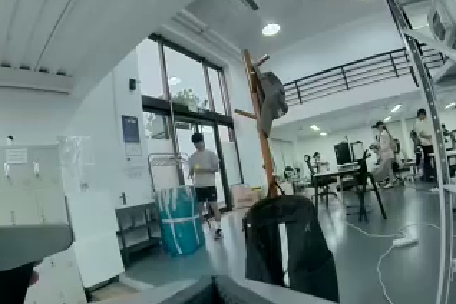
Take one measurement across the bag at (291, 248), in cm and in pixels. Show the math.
Real size ≈ 27.6 cm
Opposite edges: (245, 251), (327, 246)
Size in the image = √((327 - 245)² + (251 - 246)²) = 82 px
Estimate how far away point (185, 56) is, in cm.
517.2
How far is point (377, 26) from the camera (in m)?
4.318
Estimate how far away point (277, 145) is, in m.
6.496
